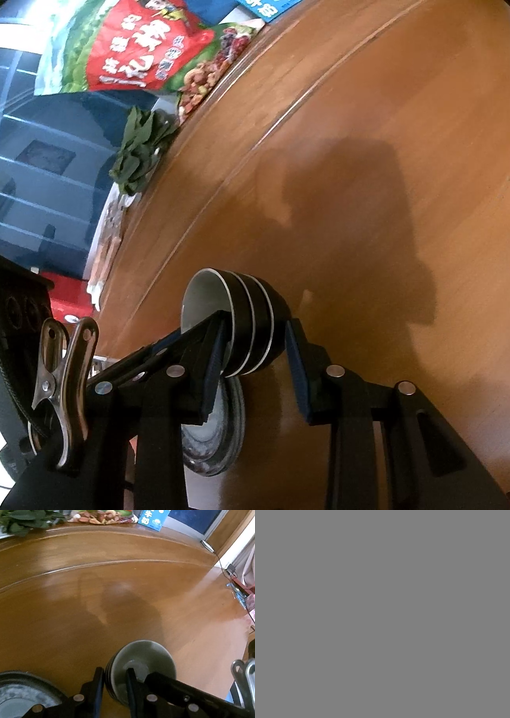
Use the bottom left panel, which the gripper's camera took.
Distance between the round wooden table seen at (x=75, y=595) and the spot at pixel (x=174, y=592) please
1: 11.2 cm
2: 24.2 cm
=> 2: 24.2 cm
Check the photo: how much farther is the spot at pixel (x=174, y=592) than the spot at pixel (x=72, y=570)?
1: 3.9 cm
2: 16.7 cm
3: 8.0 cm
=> 3: 8.0 cm
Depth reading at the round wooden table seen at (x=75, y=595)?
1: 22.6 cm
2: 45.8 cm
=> 1: 22.6 cm
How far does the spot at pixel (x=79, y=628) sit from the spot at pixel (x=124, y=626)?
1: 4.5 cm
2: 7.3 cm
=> 2: 7.3 cm
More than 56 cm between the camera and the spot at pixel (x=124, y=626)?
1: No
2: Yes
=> 1: No
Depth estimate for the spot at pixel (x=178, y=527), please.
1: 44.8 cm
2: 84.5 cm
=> 1: 44.8 cm
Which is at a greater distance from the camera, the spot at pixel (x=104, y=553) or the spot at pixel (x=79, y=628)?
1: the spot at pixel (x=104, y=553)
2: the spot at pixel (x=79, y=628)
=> 1: the spot at pixel (x=104, y=553)
